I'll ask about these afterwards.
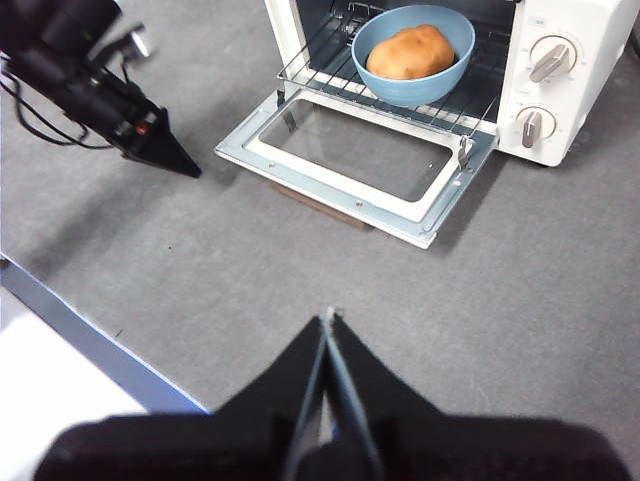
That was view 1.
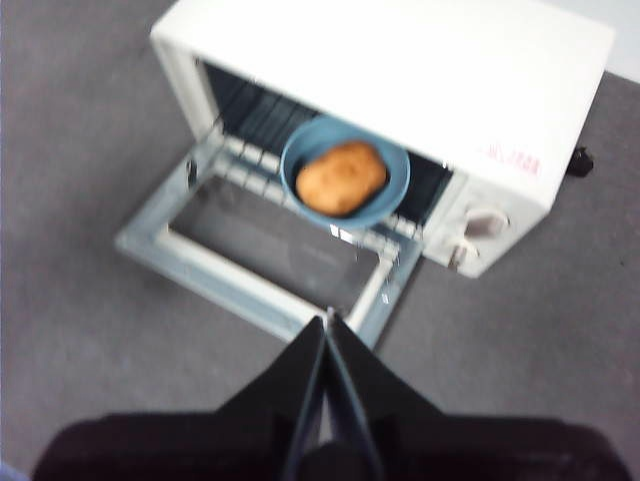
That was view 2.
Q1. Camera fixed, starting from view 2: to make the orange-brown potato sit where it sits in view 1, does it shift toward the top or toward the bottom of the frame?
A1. toward the top

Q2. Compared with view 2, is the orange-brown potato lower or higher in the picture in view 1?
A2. higher

